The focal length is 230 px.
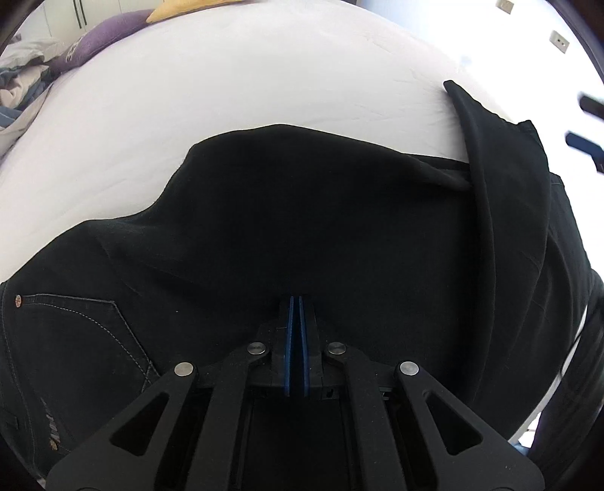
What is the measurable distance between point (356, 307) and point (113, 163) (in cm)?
24.3

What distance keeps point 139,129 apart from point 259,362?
9.21 inches

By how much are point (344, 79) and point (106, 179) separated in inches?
9.72

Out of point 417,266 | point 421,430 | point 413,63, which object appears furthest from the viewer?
point 413,63

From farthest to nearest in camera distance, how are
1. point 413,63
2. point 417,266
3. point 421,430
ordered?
1. point 413,63
2. point 417,266
3. point 421,430

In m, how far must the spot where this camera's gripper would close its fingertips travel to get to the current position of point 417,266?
0.08

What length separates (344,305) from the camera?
13.2 centimetres

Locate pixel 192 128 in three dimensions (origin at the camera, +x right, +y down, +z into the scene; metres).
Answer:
(-0.090, -0.104, 0.173)

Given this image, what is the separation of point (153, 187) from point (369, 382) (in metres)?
0.19

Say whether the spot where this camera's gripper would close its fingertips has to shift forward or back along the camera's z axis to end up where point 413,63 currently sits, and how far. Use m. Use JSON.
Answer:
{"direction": "forward", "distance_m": 0.067}

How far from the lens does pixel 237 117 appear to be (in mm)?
175

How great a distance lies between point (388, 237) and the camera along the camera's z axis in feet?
0.46

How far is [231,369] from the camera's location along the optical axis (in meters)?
0.07

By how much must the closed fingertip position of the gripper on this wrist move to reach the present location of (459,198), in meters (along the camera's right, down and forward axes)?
(0.126, -0.072, 0.017)

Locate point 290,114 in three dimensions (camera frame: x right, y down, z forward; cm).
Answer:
(-0.5, -11.0, 17.4)

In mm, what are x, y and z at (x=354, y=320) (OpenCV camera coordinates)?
(34, 42, 130)

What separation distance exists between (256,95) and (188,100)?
71 millimetres

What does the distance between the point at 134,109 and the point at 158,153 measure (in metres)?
0.10

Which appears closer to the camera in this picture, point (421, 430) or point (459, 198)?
point (421, 430)

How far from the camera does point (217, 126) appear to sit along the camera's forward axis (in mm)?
173

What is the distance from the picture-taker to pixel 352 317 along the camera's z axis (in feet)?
0.43

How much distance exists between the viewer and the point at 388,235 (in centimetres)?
14.0

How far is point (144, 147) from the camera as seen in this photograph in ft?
0.56

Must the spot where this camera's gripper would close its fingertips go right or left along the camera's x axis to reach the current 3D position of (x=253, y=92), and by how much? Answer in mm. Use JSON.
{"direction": "left", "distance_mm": 39}

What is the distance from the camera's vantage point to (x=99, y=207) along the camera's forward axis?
6.10 inches

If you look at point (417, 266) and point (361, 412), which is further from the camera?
point (417, 266)

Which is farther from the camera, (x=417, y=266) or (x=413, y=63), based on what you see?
(x=413, y=63)
